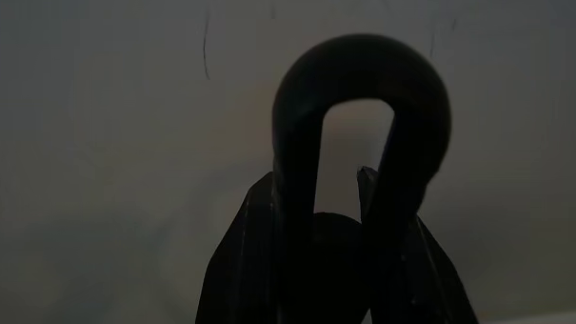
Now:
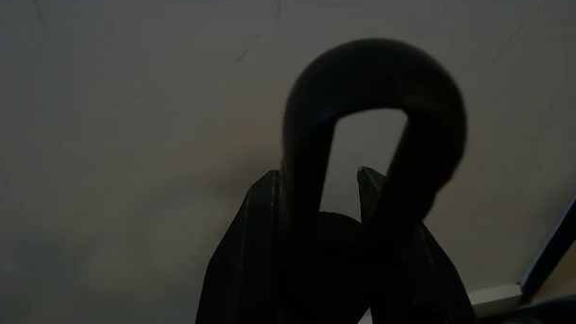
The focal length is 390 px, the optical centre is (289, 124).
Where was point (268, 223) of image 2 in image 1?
on the gripper
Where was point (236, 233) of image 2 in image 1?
on the gripper
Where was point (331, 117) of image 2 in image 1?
on the gripper
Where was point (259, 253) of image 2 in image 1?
on the gripper
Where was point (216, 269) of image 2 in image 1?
on the gripper
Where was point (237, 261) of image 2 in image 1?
on the gripper
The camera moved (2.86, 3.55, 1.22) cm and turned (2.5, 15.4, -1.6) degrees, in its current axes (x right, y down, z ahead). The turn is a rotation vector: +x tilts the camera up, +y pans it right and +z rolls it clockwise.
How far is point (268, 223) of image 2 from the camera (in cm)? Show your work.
In image 1: it moves with the camera, so can't triangulate
Depth by eye ~ 7.5 cm
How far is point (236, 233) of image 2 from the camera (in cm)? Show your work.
In image 1: it moves with the camera, so can't triangulate
Depth by eye ~ 7.5 cm
